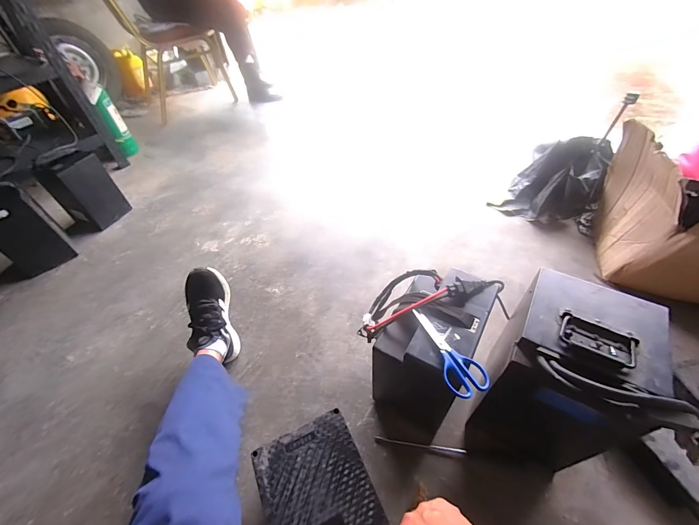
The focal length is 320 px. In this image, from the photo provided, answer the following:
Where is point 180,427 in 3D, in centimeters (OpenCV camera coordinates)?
(-28.3, 27.6, 52.6)

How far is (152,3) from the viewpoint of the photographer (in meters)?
1.591

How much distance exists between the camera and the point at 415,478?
0.646 meters

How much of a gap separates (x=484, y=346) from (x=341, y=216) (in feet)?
2.272

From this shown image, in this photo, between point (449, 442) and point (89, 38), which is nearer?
point (449, 442)

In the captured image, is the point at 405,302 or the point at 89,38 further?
the point at 89,38

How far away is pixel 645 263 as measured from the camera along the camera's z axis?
0.853 meters

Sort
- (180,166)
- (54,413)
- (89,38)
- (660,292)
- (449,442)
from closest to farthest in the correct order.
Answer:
(449,442) → (54,413) → (660,292) → (180,166) → (89,38)

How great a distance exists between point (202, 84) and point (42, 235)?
1.528 m

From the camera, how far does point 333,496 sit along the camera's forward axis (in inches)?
20.58

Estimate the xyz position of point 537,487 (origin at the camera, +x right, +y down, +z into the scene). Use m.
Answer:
(0.367, 0.437, 0.615)

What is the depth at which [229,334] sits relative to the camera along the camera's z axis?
0.786m

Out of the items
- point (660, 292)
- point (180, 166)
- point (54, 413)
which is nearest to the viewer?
point (54, 413)

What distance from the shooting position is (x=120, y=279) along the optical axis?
1.049m

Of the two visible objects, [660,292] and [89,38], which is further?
[89,38]

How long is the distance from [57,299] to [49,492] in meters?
0.603

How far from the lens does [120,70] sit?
6.552 feet

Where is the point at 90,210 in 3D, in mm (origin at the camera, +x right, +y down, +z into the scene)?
(-975, -196, 1185)

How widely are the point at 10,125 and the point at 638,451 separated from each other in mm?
2422

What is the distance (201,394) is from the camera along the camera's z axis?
1.939ft

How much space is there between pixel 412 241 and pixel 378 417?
0.606 m

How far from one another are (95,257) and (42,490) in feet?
2.385

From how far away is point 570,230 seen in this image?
108.3 centimetres
